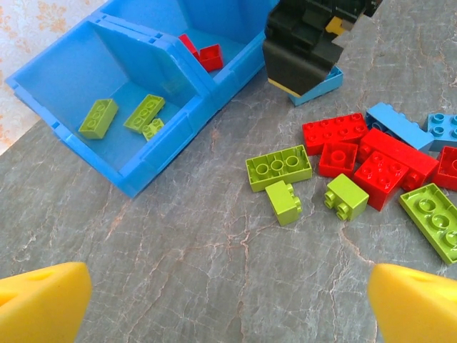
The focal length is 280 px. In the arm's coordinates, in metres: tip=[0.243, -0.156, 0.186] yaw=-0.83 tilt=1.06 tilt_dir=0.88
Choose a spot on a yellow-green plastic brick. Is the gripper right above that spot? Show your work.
Yellow-green plastic brick: pixel (286, 205)
Spot straight below the gripper: (283, 325)
Error right in the image ≈ 0.016 m
Error up in the image ≈ 0.096 m
Image right, in the arm's axes = (cos(yaw), sin(yaw)) = (cos(-0.83), sin(-0.83)) = (0.675, -0.738)
Image up, in the arm's axes = (-sin(yaw), cos(yaw)) = (0.738, 0.675)
Move = error right · image right + error up · image up = 0.016 · (0.675, -0.738) + 0.096 · (0.738, 0.675) = (0.082, 0.053) m
Target = tip + move = (0.243, -0.156) + (0.082, 0.053) = (0.325, -0.103) m
Length of the move = √(0.082² + 0.053²) = 0.098 m
Lined up (within 0.02 m)? 0.098 ≥ 0.02, so no
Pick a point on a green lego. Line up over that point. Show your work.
Green lego: pixel (288, 164)
Spot straight below the gripper: (283, 325)
Error right in the image ≈ 0.023 m
Error up in the image ≈ 0.144 m
Image right, in the arm's axes = (cos(yaw), sin(yaw)) = (cos(-0.83), sin(-0.83)) = (0.675, -0.738)
Image up, in the arm's axes = (-sin(yaw), cos(yaw)) = (0.738, 0.675)
Move = error right · image right + error up · image up = 0.023 · (0.675, -0.738) + 0.144 · (0.738, 0.675) = (0.122, 0.080) m
Target = tip + move = (0.243, -0.156) + (0.122, 0.080) = (0.365, -0.076) m
Length of the move = √(0.122² + 0.080²) = 0.146 m
Lined up already (within 0.02 m)? 0.146 ≥ 0.02, so no
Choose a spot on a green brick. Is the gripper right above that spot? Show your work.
Green brick: pixel (345, 196)
Spot straight below the gripper: (283, 325)
Error right in the image ≈ 0.068 m
Error up in the image ≈ 0.096 m
Image right, in the arm's axes = (cos(yaw), sin(yaw)) = (cos(-0.83), sin(-0.83)) = (0.675, -0.738)
Image up, in the arm's axes = (-sin(yaw), cos(yaw)) = (0.738, 0.675)
Move = error right · image right + error up · image up = 0.068 · (0.675, -0.738) + 0.096 · (0.738, 0.675) = (0.117, 0.015) m
Target = tip + move = (0.243, -0.156) + (0.117, 0.015) = (0.360, -0.141) m
Length of the move = √(0.117² + 0.015²) = 0.118 m
Lined up (within 0.02 m)? 0.118 ≥ 0.02, so no
